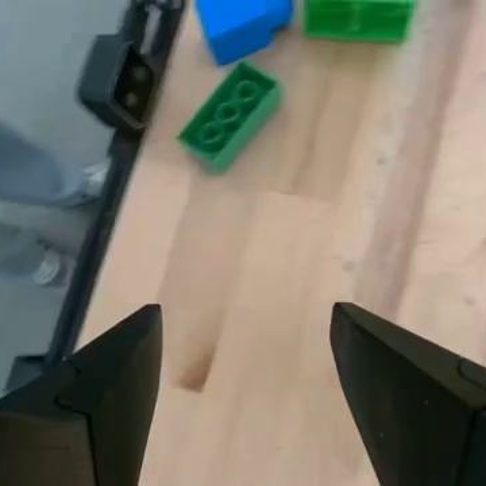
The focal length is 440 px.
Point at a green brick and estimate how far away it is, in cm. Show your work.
Location: (228, 115)
Endpoints: (197, 157), (266, 74)
Size in pixels = √((266 - 197)² + (157 - 74)²) = 108 px
Physical size ≈ 6.5 cm
Depth = focal length × physical size / size in pixels = 440 × 6.5 / 108 = 26.5 cm
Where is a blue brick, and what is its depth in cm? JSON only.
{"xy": [240, 20], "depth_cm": 26.4}
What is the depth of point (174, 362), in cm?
26.9
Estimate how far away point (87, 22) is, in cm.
140.7
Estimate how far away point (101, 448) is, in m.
0.06
